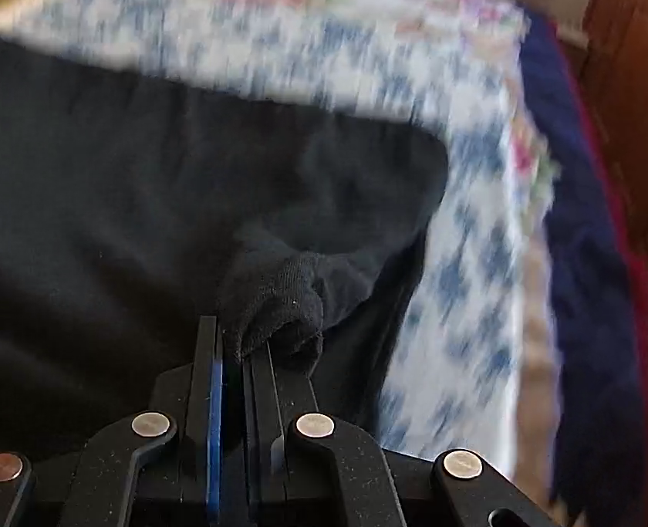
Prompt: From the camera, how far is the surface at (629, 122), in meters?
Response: 1.372 meters

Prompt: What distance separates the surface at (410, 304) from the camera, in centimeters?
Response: 26.2 centimeters

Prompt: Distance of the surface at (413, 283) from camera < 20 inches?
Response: yep

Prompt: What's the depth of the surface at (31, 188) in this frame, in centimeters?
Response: 23.9 centimeters

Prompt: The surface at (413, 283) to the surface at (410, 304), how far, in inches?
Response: 0.5 inches

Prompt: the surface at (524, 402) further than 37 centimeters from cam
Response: yep

